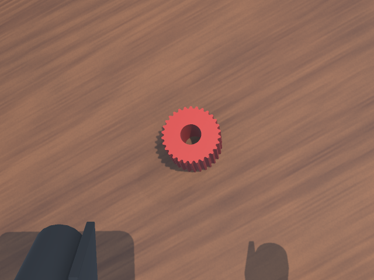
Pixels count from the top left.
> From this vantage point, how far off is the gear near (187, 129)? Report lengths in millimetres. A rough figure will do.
~212 millimeters
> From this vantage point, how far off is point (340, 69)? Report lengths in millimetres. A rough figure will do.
~226 millimeters
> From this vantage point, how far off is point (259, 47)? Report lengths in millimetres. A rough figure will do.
~233 millimeters
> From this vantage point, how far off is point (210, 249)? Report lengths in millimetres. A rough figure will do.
~211 millimeters
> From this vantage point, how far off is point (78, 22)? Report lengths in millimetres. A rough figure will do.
~248 millimeters
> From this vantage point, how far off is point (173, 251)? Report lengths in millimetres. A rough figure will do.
~213 millimeters
